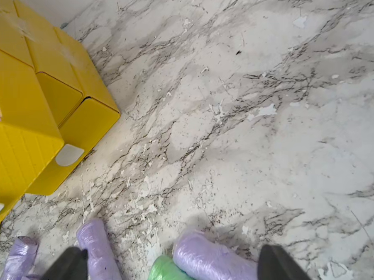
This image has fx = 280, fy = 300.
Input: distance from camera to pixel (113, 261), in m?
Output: approx. 0.360 meters
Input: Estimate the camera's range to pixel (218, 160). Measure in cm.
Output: approx. 33.9 centimeters
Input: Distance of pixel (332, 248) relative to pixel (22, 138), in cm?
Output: approx. 28.0 centimeters
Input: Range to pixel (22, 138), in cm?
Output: approx. 22.3 centimeters
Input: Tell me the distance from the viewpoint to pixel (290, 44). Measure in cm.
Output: approx. 33.0 centimeters
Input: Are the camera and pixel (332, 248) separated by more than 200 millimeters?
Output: yes
